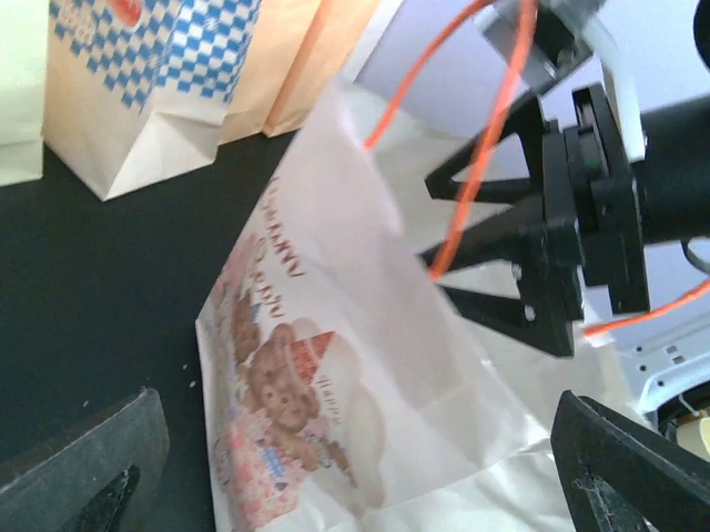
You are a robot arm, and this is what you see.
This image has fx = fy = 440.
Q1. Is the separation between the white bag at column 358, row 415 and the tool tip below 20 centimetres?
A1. yes

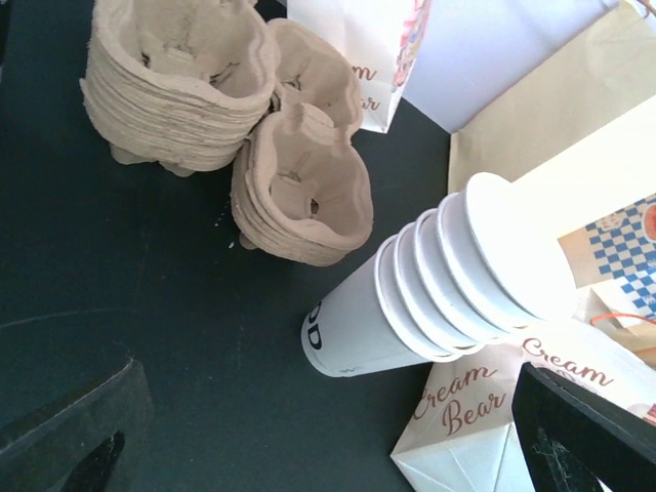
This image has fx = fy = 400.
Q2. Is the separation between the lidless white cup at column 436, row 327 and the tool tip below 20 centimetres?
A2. yes

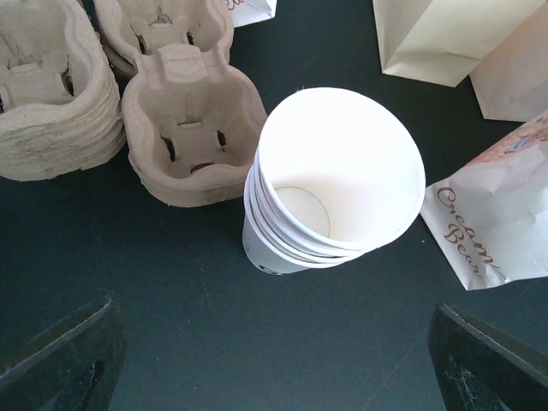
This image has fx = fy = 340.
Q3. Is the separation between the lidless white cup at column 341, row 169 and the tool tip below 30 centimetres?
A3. yes

